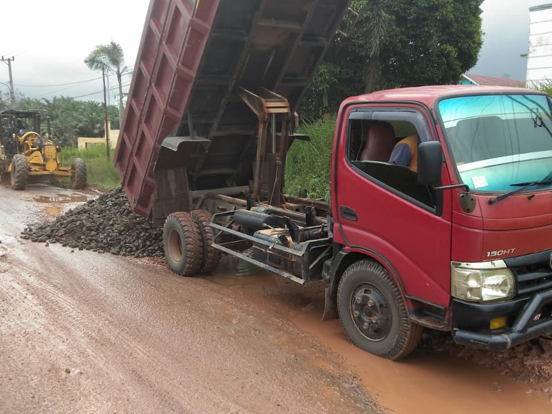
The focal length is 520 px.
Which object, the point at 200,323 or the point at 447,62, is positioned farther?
the point at 447,62

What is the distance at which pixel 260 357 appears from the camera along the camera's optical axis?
179 inches

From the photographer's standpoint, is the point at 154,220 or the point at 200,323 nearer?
the point at 200,323

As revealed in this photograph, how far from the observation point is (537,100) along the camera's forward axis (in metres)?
4.31

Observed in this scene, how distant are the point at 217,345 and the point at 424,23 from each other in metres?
14.0

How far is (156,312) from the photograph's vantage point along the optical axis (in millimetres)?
5795

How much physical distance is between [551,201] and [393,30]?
42.9 feet

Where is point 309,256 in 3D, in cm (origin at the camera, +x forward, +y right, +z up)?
(516, 33, -49)

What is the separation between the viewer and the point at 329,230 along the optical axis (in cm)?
512

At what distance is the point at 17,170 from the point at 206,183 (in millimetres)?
12143

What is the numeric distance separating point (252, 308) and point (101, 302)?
1783 mm

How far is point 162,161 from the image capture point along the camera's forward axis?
733 cm

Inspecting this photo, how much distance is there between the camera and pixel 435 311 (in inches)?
154

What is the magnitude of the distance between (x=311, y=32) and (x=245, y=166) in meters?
2.38

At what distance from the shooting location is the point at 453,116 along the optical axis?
12.9 feet

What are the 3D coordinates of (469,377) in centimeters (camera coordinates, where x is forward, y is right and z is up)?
(411, 154, -136)

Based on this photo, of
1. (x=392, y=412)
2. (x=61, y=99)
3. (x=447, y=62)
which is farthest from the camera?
(x=61, y=99)

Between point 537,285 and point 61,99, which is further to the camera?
point 61,99

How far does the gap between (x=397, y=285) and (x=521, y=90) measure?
1979 mm

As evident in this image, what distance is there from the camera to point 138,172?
26.2ft

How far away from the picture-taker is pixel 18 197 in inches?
640

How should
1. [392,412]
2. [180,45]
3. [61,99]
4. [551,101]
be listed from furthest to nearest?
[61,99], [180,45], [551,101], [392,412]

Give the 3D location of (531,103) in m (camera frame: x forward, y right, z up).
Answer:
(4.24, 2.10, 0.85)
